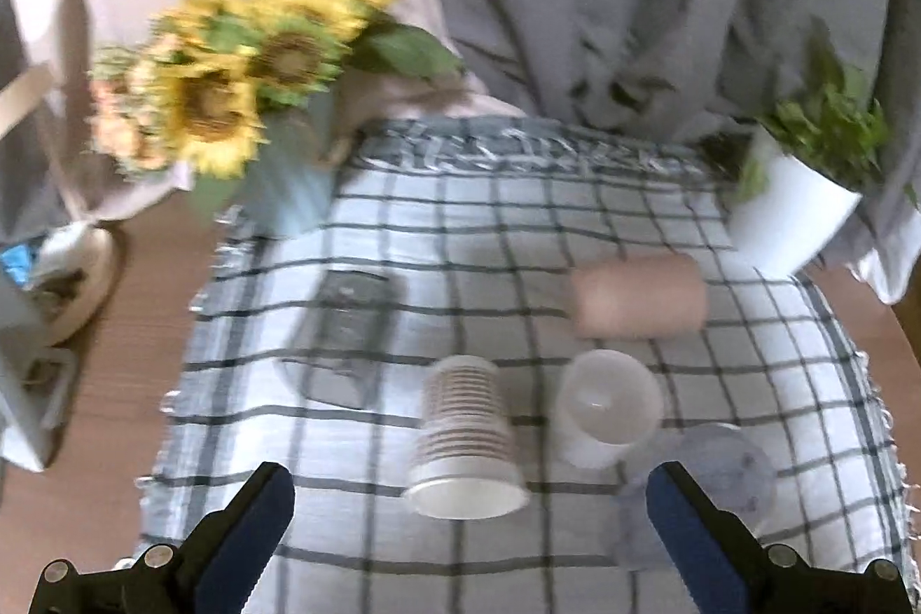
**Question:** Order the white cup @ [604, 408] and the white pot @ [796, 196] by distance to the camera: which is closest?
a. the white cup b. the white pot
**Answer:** a

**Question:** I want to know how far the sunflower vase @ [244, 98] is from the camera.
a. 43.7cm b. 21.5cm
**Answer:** b

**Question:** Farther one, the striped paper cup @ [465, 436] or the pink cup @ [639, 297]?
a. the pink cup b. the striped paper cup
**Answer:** a

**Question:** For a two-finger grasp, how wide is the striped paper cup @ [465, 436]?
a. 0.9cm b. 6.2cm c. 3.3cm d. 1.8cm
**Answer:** b

